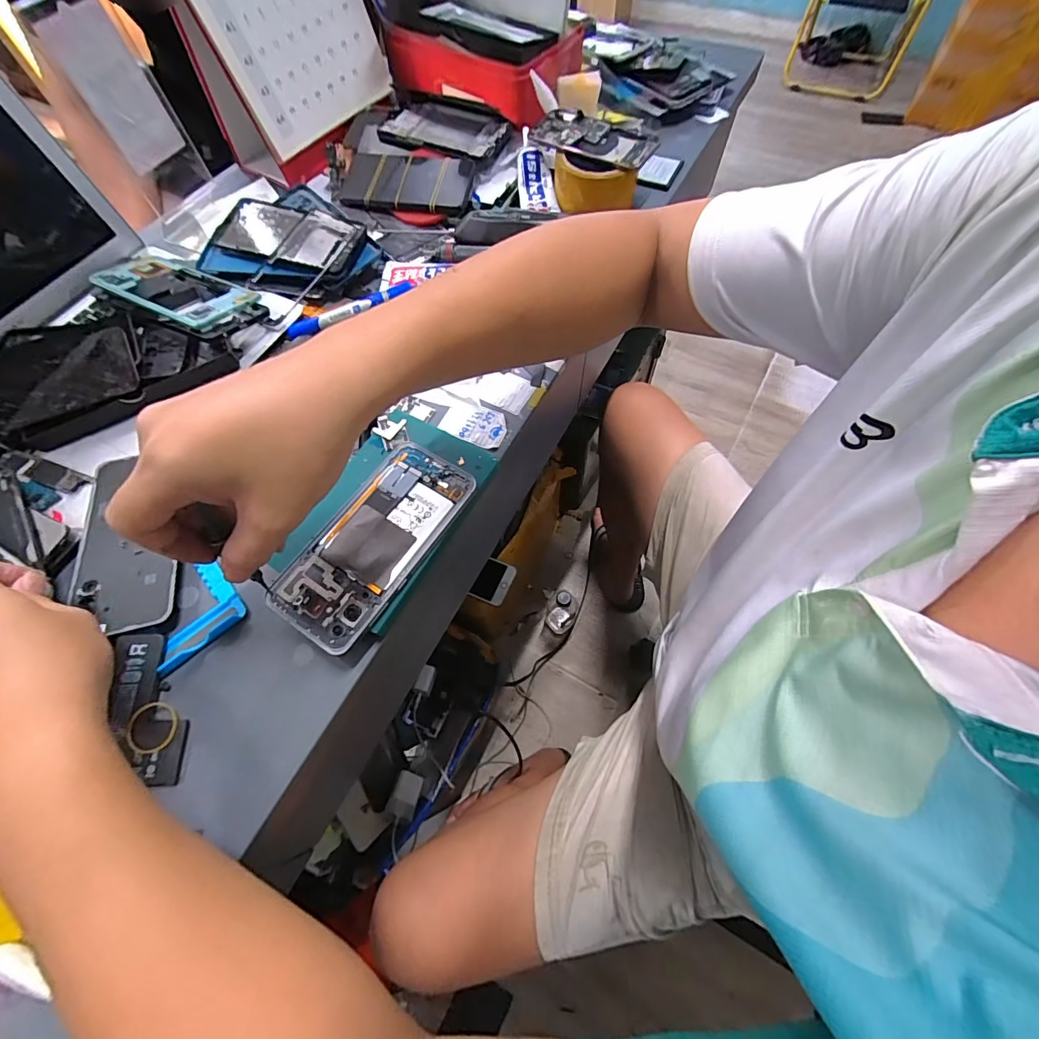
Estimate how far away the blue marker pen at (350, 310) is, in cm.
44.3
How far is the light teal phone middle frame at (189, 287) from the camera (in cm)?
44.5
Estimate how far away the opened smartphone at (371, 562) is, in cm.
33.1
